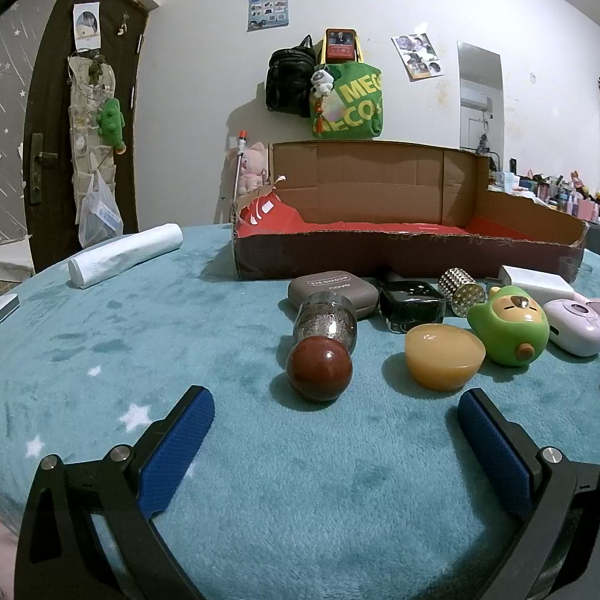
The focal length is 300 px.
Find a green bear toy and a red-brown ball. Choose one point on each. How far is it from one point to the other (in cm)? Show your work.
Green bear toy: at (511, 323), depth ≈ 12.3 cm
Red-brown ball: at (319, 367), depth ≈ 10.6 cm
Offset across the image ≈ 9.1 cm
Depth offset = 12.3 − 10.6 = 1.7 cm
Straight-line distance = √(offset across the image² + depth offset²) = √(9.1² + 1.7²) = 9.3 cm
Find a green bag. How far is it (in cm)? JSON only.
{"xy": [349, 111], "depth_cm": 108.3}
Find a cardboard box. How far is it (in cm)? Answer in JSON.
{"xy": [351, 185], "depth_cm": 44.9}
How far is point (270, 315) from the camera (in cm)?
18.2
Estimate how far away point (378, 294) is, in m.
0.18
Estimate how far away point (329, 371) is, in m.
0.11
